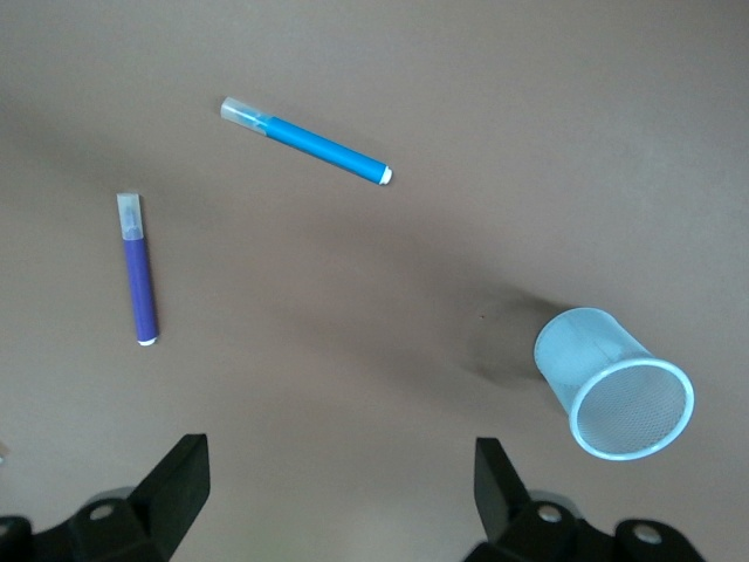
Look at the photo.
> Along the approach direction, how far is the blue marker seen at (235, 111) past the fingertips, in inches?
7.5 in
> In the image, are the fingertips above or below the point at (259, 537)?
above
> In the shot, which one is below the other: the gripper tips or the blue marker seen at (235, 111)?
the gripper tips
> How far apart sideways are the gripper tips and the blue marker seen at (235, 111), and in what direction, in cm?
left: 9.2 cm
